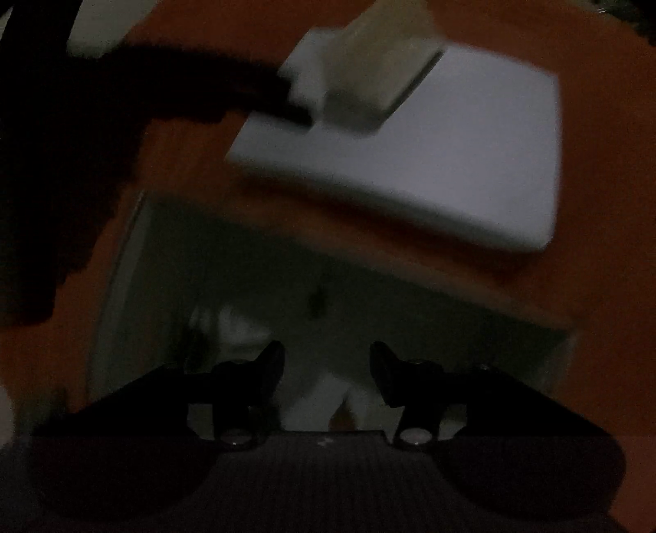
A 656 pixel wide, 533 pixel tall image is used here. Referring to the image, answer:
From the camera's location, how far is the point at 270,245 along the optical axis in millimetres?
330

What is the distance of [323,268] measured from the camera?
310 millimetres

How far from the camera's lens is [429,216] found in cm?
26.5

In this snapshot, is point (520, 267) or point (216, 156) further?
point (216, 156)

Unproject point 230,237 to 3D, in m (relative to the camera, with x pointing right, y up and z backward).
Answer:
(-0.123, 0.051, -0.344)

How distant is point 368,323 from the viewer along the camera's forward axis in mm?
289

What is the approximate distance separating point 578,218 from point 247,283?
380 millimetres

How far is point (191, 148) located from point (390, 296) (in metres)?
0.378

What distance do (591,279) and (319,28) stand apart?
56.9 centimetres

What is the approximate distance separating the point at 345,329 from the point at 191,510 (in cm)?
26.2

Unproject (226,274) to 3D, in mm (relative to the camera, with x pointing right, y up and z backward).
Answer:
(-125, 7, -338)

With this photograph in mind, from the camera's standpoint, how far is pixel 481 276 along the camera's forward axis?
0.265m

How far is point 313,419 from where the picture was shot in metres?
0.284

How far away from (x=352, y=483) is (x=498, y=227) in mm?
253

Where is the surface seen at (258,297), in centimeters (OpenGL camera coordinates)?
(-8.2, -1.8, -32.3)

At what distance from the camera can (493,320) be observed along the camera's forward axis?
257 mm

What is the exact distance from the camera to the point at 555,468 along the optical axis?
0.038 metres

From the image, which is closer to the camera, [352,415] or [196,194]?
[352,415]

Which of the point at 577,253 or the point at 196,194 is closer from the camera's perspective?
the point at 577,253

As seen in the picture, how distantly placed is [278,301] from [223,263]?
3.43 inches

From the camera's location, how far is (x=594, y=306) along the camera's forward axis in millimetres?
231
